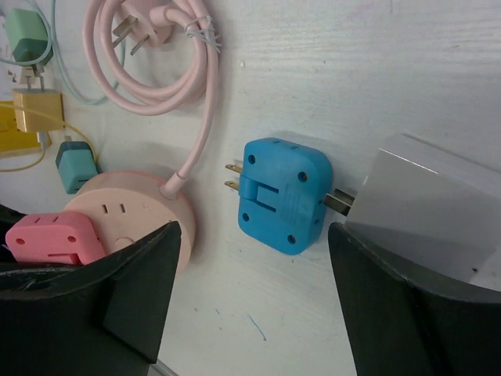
Input: Identify the blue plug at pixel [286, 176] and give its position relative to the camera as x, y, z in cm, using the axes x right, y forward, z up.
Output: [1.6, 17.4, 0.9]
Input: Could you estimate how far the teal adapter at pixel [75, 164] is from the gripper's fingertips in each direction? Please give signed x, y, z in cm, where the axes are x right, y forward, z up.
Output: [-18.6, 16.6, 4.7]
